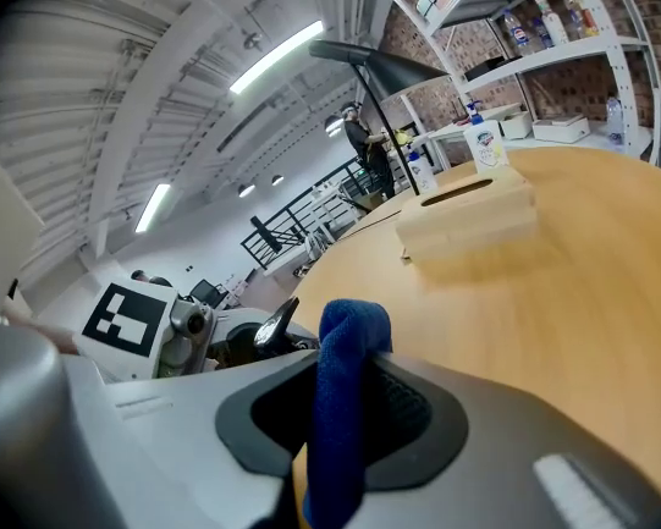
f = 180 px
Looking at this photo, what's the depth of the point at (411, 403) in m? 0.06 m.
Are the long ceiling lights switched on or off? Switched on
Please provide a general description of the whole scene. The photo shows a tilted view of a large indoor workspace with a high white ceiling, bright lights and a person standing in the background. A wooden table holds a light wooden box, pump bottles and a dark lamp, with white shelves behind it. In the foreground, a blue cloth hangs over the grey and black gripper.
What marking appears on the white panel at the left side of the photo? The panel bears a square black-and-white marker with a blocky pattern.
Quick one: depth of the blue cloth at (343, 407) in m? 0.07 m.
